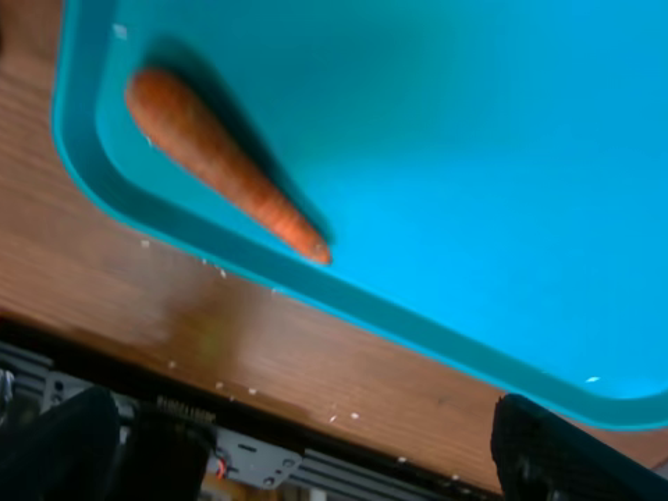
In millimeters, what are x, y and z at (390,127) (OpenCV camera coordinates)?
(25, -56, 207)

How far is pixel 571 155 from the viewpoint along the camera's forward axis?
0.694 ft

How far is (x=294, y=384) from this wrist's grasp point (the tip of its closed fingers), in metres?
0.253

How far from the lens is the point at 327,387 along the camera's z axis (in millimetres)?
336

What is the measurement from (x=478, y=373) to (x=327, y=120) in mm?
186

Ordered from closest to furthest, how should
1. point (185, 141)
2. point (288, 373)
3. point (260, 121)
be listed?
point (185, 141), point (260, 121), point (288, 373)

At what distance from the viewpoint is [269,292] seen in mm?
280

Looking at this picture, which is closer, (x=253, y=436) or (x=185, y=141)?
(x=185, y=141)

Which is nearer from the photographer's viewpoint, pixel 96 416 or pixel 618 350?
pixel 96 416

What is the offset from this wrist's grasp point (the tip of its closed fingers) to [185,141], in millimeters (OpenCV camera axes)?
(-56, -80, 92)

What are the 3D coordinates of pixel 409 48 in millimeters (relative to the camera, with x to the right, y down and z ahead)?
(31, -83, 186)

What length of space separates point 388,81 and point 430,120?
2.6cm

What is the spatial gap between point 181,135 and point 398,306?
16.0cm

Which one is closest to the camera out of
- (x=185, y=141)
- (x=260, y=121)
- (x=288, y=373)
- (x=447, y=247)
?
(x=185, y=141)

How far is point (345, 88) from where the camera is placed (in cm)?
19.8

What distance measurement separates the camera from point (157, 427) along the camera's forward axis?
1.018 feet

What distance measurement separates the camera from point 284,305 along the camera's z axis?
28.6 centimetres

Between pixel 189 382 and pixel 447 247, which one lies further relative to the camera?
pixel 189 382

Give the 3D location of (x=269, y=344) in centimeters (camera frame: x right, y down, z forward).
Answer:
(-4.5, 6.5, 31.0)

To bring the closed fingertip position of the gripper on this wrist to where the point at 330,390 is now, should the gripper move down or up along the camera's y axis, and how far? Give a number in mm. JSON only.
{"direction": "down", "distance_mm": 71}

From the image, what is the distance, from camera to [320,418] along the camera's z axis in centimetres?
36.3

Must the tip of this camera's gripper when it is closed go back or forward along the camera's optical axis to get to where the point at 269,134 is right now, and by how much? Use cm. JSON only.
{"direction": "forward", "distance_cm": 11.8}

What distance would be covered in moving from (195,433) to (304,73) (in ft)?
0.869

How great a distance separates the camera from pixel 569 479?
0.234 ft

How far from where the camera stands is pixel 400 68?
192 millimetres

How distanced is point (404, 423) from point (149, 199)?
0.842 feet

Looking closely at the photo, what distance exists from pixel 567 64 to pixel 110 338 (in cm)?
32.0
